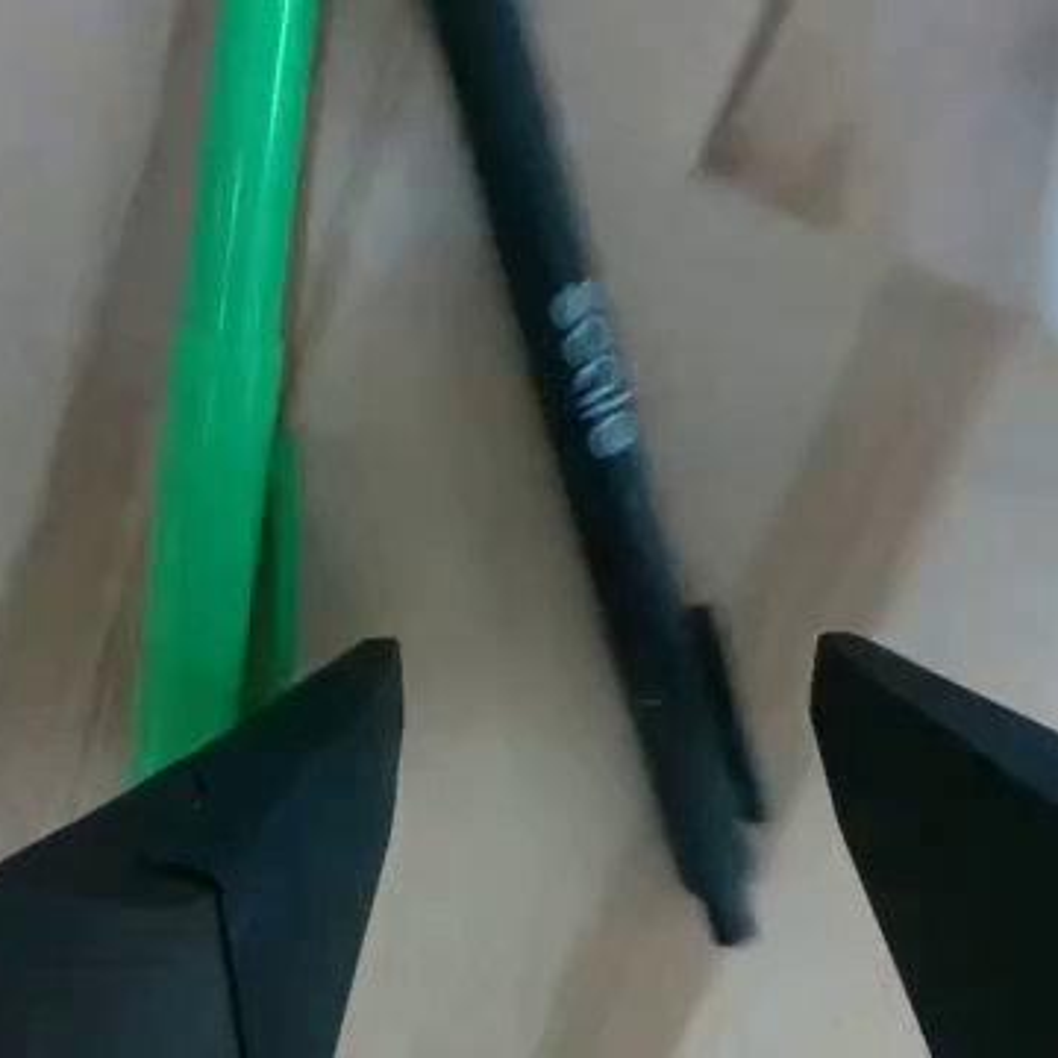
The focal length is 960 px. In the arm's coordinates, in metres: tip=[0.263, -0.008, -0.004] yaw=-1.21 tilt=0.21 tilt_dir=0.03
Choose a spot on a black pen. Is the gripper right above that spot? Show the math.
Black pen: pixel (665, 642)
Going straight down, the gripper lands at: (625, 678)
Offset right in the picture ≈ 0.005 m
Offset up in the picture ≈ 0.005 m
Picture right, in the arm's axes = (cos(yaw), sin(yaw)) = (cos(-1.21), sin(-1.21)) = (0.353, -0.936)
Picture up, in the arm's axes = (-sin(yaw), cos(yaw)) = (0.936, 0.353)
Move = offset right × picture right + offset up × picture up = 0.005 × (0.353, -0.936) + 0.005 × (0.936, 0.353) = (0.006, -0.003) m
Goal = tip + move = (0.263, -0.008) + (0.006, -0.003) = (0.269, -0.011) m
Distance to move = √(0.006² + (-0.003)²) = 0.007 m
Lined up (within 0.02 m)? 0.007 < 0.02, so yes
